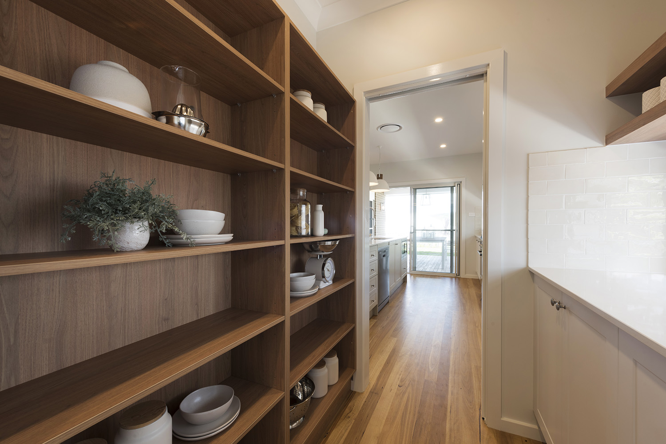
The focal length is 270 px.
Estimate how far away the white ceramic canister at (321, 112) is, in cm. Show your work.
Edges: (321, 102), (326, 121)
Physical size ≈ 12.0 cm
Apparent size = √((326 - 321)² + (121 - 102)²) = 20 px
Depth = focal length · physical size / apparent size = 270 · 12.0 / 20 = 162.0 cm
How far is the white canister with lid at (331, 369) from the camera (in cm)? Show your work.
Edges: (329, 351), (335, 383)
Physical size ≈ 21.9 cm
Apparent size = √((335 - 329)² + (383 - 351)²) = 33 px
Depth = focal length · physical size / apparent size = 270 · 21.9 / 33 = 179.2 cm
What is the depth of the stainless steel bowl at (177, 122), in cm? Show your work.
Edges: (152, 112), (208, 130)
Physical size ≈ 18.7 cm
Apparent size = √((208 - 152)² + (130 - 112)²) = 59 px
Depth = focal length · physical size / apparent size = 270 · 18.7 / 59 = 85.6 cm
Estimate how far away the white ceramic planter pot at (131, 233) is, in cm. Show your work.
Edges: (112, 236), (149, 236)
Physical size ≈ 9.6 cm
Apparent size = 149 - 112 = 37 px
Depth = focal length · physical size / apparent size = 270 · 9.6 / 37 = 70.1 cm
